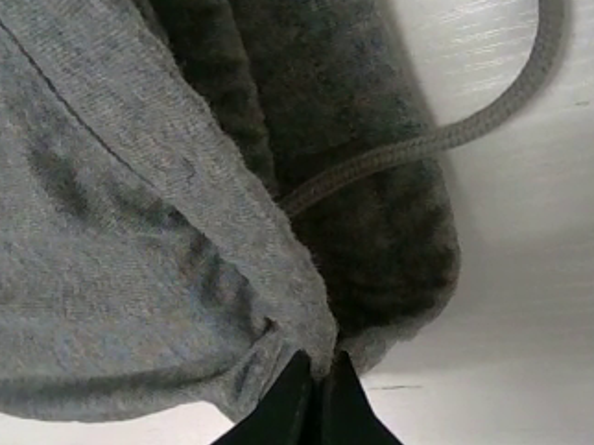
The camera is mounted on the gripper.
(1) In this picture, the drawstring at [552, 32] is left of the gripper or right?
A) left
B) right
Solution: B) right
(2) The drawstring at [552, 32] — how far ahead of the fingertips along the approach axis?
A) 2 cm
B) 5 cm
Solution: B) 5 cm
